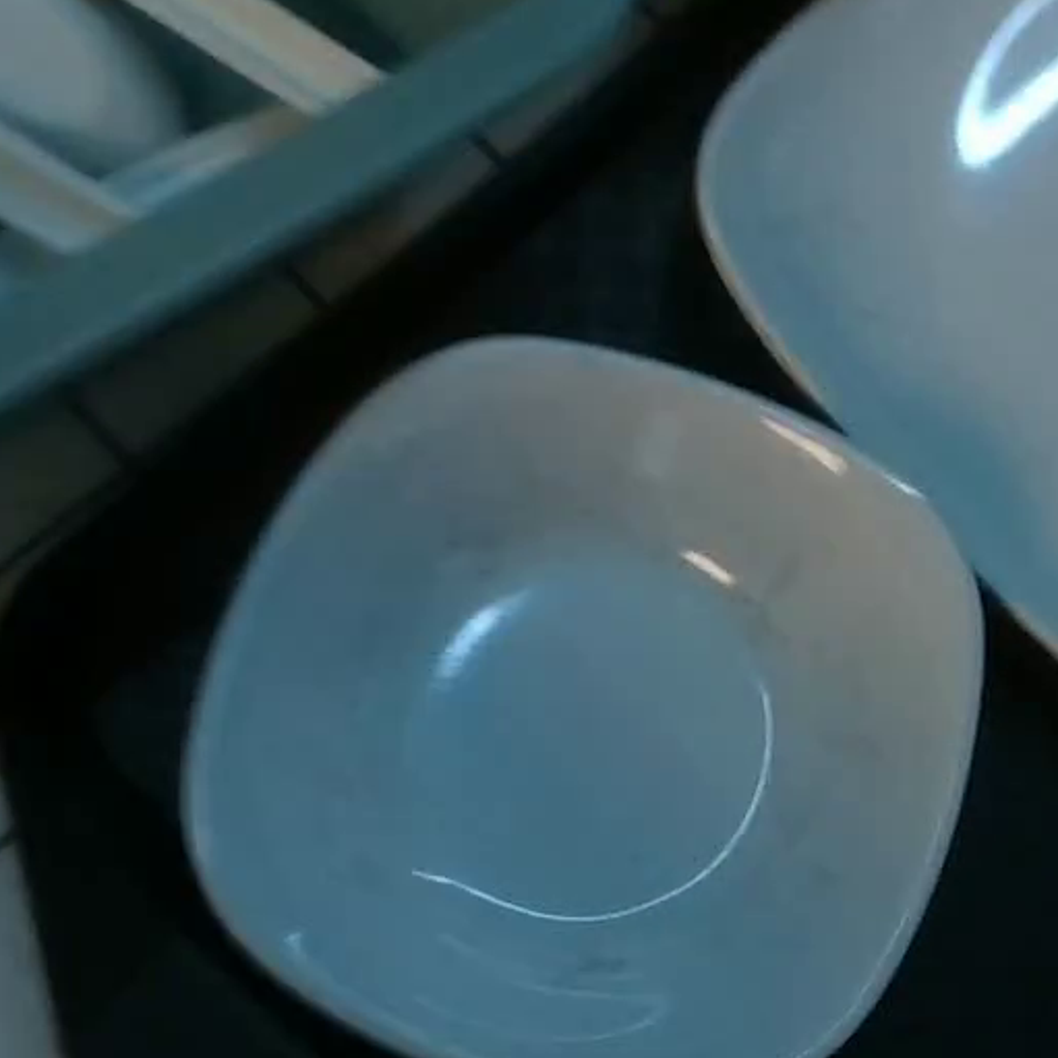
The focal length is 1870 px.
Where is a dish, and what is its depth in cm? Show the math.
Location: (572, 721)
Edge pixels: (238, 584), (939, 876)
Size in pixels = sqrt((939 - 238)**2 + (876 - 584)**2) = 759 px
Real size ~ 12.3 cm
Depth = focal length * real size / size in pixels = 1870 * 12.3 / 759 = 30.3 cm
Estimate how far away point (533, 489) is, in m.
0.324
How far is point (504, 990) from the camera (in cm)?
30.4
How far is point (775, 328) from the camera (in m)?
0.338
